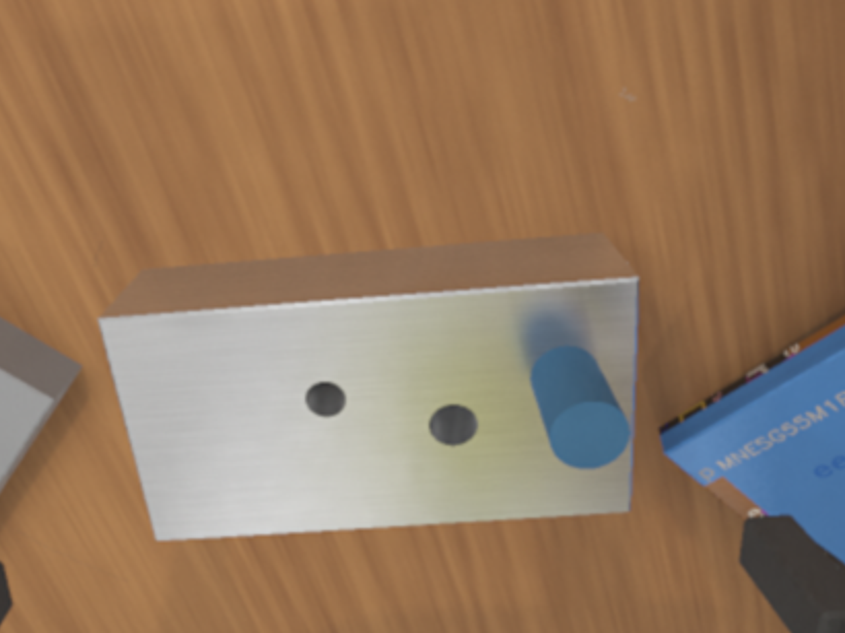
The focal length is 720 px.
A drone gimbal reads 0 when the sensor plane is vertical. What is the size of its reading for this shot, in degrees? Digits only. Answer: 64
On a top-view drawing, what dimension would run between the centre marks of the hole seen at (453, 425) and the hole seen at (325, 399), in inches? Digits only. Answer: 1
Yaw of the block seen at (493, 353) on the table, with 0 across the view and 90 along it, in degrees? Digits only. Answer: 4
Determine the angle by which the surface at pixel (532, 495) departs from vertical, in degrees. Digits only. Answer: 90
